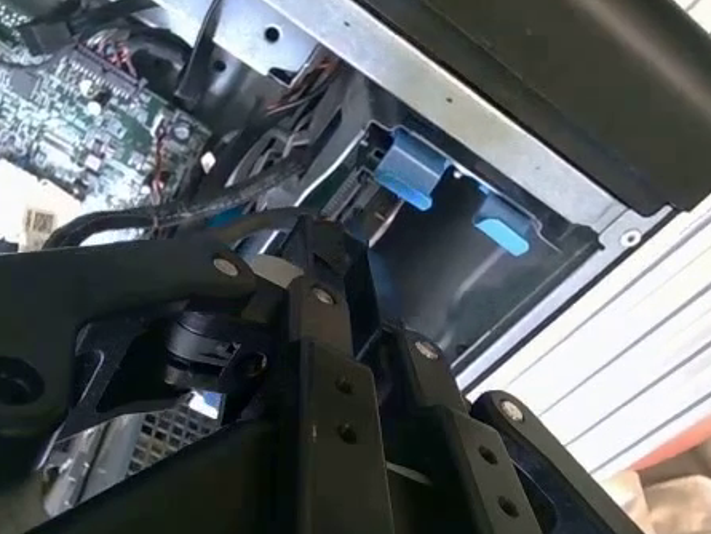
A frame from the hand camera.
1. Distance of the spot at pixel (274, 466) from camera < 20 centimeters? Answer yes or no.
yes
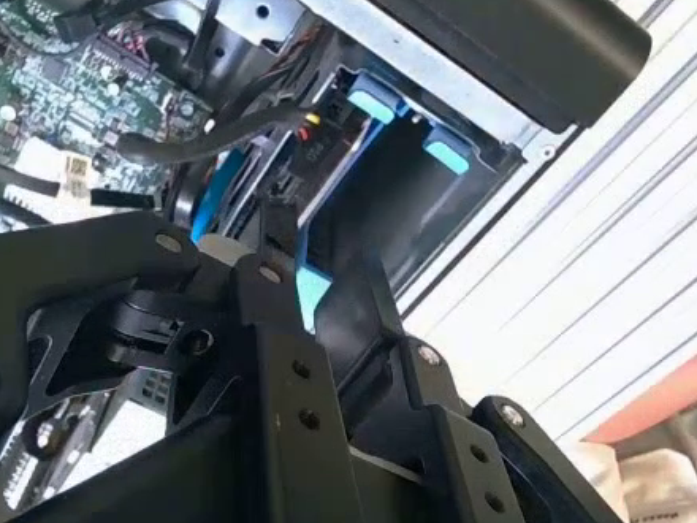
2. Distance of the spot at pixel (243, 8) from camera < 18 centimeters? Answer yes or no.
no
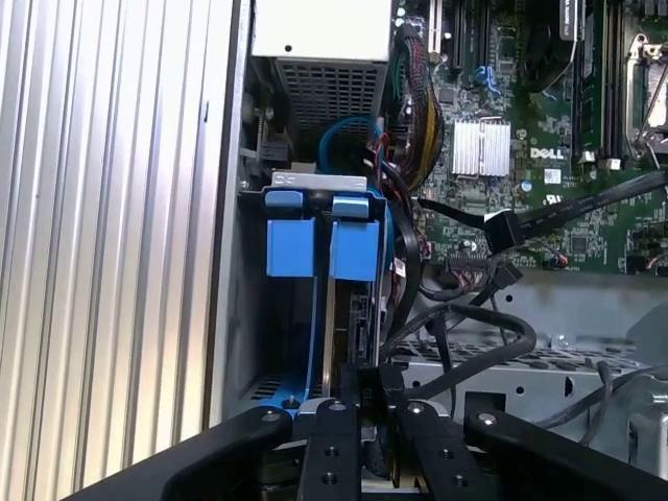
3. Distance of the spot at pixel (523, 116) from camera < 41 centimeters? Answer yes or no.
yes
